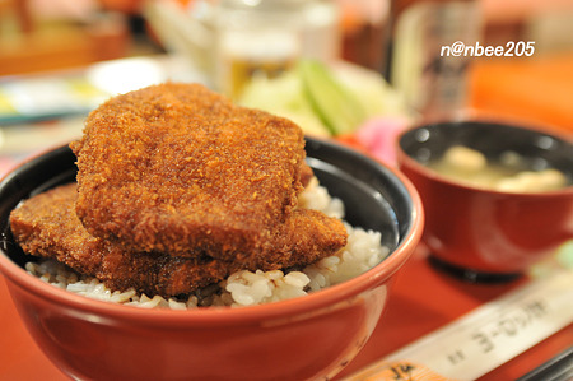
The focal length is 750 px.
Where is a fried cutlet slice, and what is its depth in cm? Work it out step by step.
Location: (150, 270)
Edges: (15, 240), (331, 252)
Size in pixels = √((331 - 15)² + (252 - 240)²) = 316 px
Real size ≈ 10.5 cm
Distance = focal length · real size / size in pixels = 750 · 10.5 / 316 = 24.9 cm
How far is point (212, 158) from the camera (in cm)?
25.1
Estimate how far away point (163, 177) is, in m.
0.245
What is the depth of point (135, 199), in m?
0.235
